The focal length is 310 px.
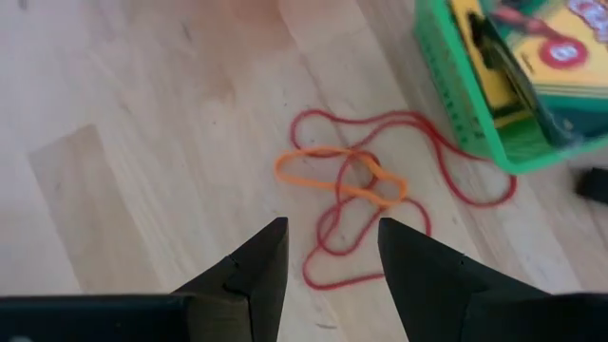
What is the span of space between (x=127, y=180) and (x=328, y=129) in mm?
127

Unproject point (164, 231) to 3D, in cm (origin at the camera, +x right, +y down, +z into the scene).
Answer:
(-8.6, 3.5, 18.6)

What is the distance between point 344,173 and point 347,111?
37 mm

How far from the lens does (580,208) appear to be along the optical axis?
0.17 m

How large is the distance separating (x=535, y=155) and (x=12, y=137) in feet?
0.94

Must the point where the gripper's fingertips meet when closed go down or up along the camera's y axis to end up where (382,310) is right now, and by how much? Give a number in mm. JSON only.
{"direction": "down", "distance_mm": 60}

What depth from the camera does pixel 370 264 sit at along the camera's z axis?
18.0 centimetres

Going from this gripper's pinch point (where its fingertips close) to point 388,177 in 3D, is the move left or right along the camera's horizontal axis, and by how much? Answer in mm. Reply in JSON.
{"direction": "right", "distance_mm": 38}

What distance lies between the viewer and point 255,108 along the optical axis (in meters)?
0.19

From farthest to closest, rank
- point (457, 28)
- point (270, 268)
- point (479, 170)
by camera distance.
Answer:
1. point (479, 170)
2. point (457, 28)
3. point (270, 268)

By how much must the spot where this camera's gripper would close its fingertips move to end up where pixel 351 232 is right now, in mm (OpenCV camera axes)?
(17, 15, 72)

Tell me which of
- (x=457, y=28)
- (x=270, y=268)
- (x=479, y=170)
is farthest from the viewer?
(x=479, y=170)

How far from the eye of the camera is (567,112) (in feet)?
0.41

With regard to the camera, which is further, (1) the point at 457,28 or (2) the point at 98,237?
(2) the point at 98,237

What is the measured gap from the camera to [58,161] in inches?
7.51

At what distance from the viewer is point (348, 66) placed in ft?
0.60

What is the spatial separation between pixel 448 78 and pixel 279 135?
0.319 ft

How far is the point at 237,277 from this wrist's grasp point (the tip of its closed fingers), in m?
0.05

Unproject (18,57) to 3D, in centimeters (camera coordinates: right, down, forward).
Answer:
(-18.3, -7.4, 19.4)

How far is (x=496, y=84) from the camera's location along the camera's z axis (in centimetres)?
13.8

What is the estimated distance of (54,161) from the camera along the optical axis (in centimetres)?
19.1

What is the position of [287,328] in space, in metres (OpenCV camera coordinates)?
(-0.011, 0.091, 0.181)

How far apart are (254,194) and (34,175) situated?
14.0 cm

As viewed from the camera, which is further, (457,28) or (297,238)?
(297,238)

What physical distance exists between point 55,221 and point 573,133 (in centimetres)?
27.6

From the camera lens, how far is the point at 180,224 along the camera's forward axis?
0.611 feet
